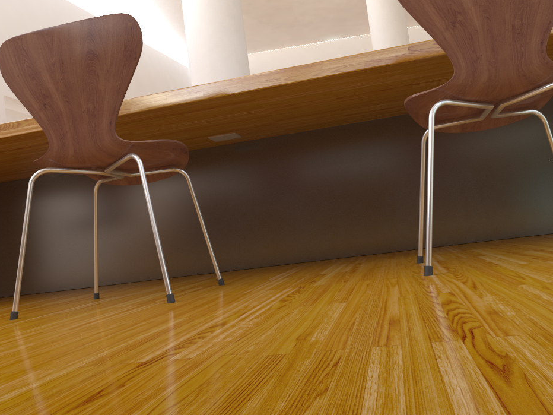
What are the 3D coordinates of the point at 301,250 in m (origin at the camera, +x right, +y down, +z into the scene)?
(0.11, 0.18, 2.25)

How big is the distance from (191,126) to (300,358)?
153cm

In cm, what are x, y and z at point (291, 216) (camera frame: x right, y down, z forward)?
(6, 4, 226)

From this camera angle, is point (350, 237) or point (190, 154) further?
point (190, 154)

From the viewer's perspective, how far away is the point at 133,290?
184 cm

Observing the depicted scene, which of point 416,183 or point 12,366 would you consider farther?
point 416,183

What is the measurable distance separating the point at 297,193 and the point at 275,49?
6268 mm

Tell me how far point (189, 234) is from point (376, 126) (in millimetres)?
944

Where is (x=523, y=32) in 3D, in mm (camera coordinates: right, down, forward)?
(503, -356, 1067)

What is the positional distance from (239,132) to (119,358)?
5.25ft

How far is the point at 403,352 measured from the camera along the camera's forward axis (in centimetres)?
45

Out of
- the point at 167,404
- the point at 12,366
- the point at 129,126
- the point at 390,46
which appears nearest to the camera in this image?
the point at 167,404

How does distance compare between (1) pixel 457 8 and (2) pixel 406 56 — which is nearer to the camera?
(1) pixel 457 8

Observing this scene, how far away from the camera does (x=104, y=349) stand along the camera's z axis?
0.66m

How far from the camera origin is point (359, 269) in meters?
1.45

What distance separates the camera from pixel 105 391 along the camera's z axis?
45 centimetres

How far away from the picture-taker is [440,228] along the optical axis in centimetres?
213

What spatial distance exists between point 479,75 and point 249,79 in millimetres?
697

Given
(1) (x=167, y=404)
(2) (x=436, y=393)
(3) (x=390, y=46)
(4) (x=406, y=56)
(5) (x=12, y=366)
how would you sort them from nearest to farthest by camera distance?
(2) (x=436, y=393) → (1) (x=167, y=404) → (5) (x=12, y=366) → (4) (x=406, y=56) → (3) (x=390, y=46)

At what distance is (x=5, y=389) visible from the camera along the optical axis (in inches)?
20.0

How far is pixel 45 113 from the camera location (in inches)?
51.1

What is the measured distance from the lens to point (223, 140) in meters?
2.24

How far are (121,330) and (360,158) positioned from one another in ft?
5.10
